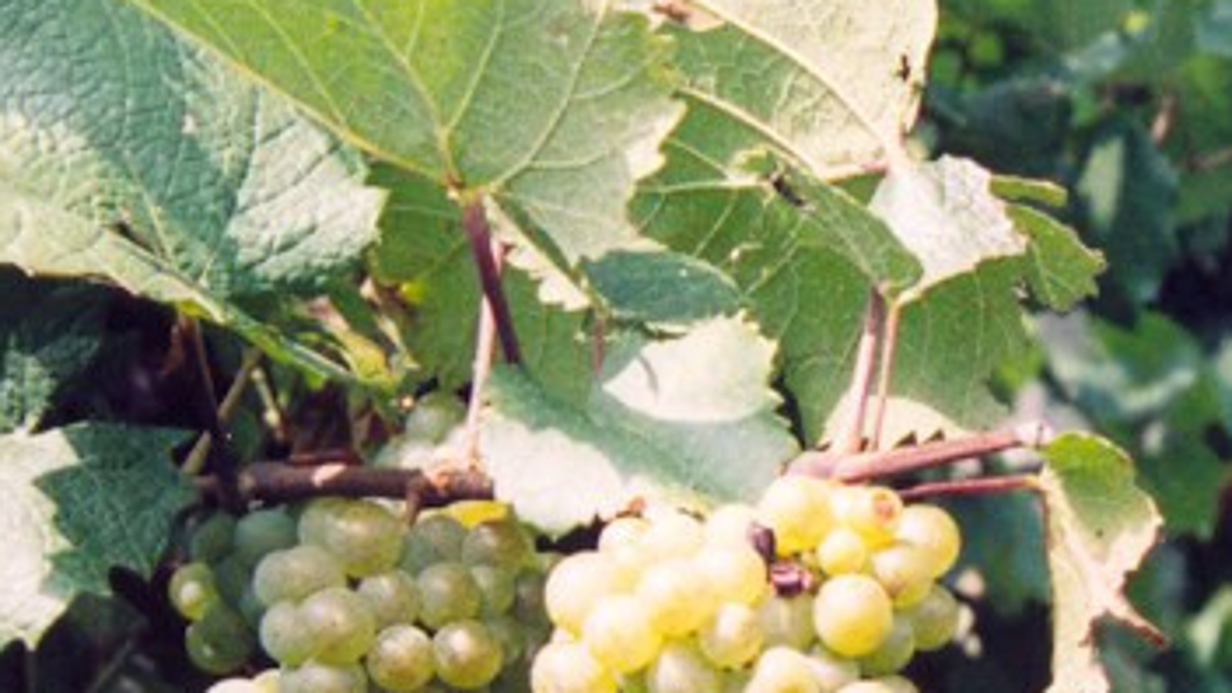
Q1. If I'm looking through this camera, how far away is the grapevine leaf near (369, 12)? Use m.
A1. Approximately 0.629 m

Q2. What depth does the camera see the spot at (1, 187) at? Use m.
A2. Approximately 0.651 m

Q3. Need depth of the grape stem near (355, 481) from the camera. Use m.
A3. Approximately 0.674 m

Q4. i need the depth for the spot at (883, 148)
Use m.
A4. Approximately 0.694 m

Q5. Looking at this photo, what's the depth of the spot at (600, 589)? Use m.
A5. Approximately 0.626 m

Q6. How far is the spot at (813, 617) from me, looking through this camera? Use m.
A6. Approximately 0.628 m

Q7. What distance separates the grape stem near (355, 481) from the grapevine leaf near (369, 12)? Use m.
A7. Approximately 0.095 m

